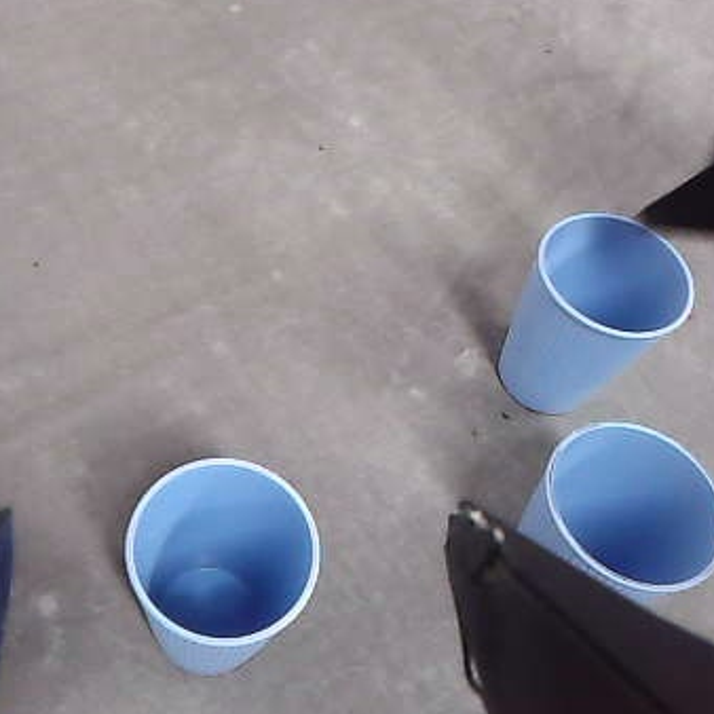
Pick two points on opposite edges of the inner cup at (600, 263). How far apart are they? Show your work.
True size ≈ 8.2 cm
Edge pixels: (550, 232), (684, 316)
Size in pixels = sqrt((684 - 550)^2 + (316 - 232)^2) = 158 px
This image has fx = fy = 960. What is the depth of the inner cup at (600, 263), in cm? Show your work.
Depth = focal length * true size / size in pixels = 960 * 8.2 / 158 = 49.8 cm
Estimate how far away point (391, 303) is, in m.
0.627
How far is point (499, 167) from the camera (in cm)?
70.3
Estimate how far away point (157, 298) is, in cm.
61.2
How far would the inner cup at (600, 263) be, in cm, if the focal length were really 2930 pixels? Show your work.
Depth = focal length * true size / size in pixels = 2930 * 8.2 / 158 = 152.1 cm
